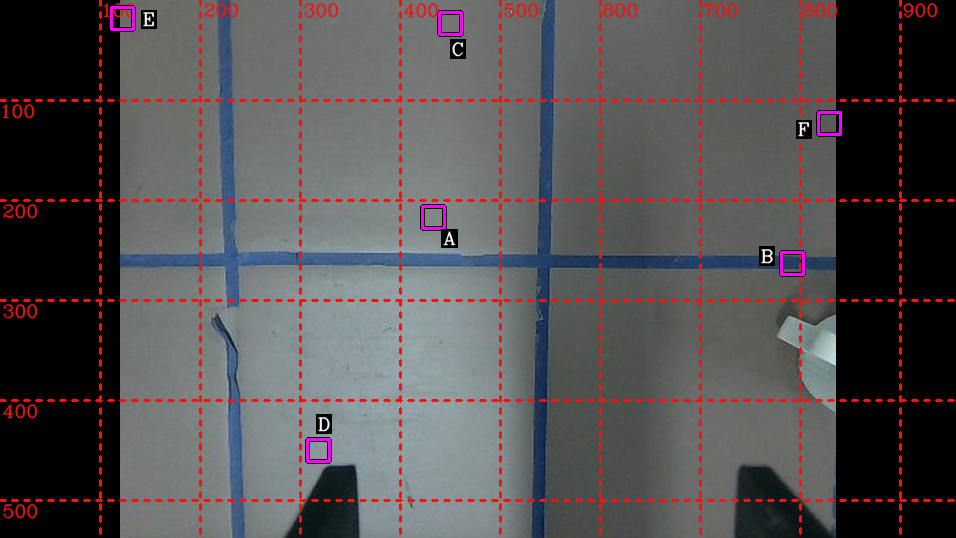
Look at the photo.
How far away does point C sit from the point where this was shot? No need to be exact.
Its depth is about 460 mm.

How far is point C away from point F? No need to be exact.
The distance is about 296 mm.

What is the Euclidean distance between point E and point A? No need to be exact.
Roughly 276 mm.

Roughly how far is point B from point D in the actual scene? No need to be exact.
Looks like 399 mm.

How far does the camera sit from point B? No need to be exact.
472 mm.

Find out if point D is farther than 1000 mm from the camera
no

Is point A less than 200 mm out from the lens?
no

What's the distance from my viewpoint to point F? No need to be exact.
Close to 460 mm.

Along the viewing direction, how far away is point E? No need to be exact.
It's roughly 467 mm from the lens.

